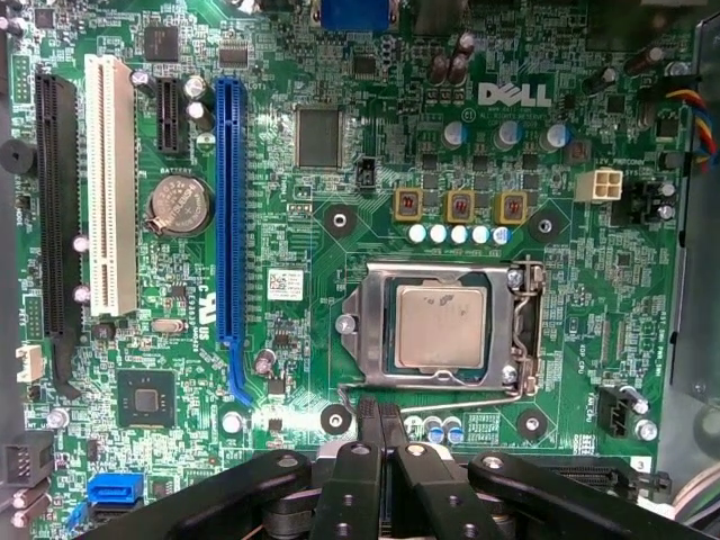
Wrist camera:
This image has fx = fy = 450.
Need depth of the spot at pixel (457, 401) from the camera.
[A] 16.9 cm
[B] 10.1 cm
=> A
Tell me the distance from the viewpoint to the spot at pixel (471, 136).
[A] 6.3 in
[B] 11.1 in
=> A
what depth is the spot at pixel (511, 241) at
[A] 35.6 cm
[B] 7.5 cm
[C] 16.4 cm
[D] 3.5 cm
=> C
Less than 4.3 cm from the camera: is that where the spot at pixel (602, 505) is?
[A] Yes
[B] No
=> B
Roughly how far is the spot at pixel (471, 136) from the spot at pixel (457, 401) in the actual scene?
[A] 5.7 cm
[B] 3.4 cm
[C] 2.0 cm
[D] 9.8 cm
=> D
